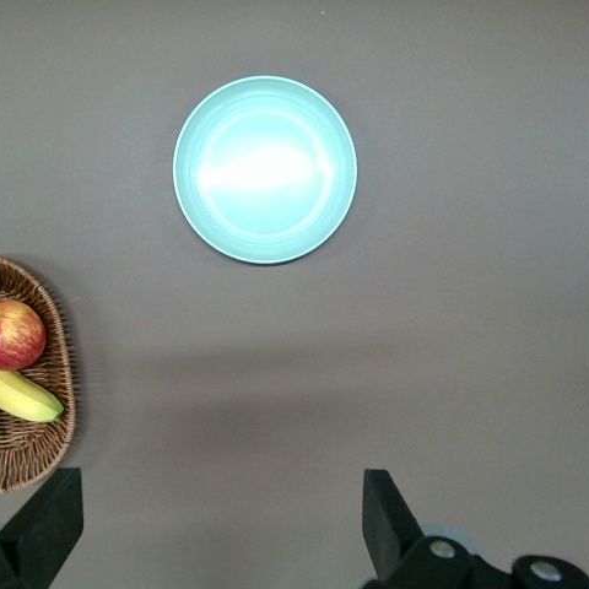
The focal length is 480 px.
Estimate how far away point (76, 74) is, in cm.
51.7
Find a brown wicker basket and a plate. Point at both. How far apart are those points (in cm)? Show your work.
Brown wicker basket: at (27, 450), depth ≈ 55.0 cm
Plate: at (265, 158), depth ≈ 52.4 cm
Offset in the image plane ≈ 43.1 cm
Depth offset = 55.0 - 52.4 = 2.6 cm
Total distance = √(offset in the image plane² + depth offset²) = √(43.1² + 2.6²) = 43.2 cm
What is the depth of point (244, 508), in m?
0.579
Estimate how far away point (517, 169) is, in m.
0.528
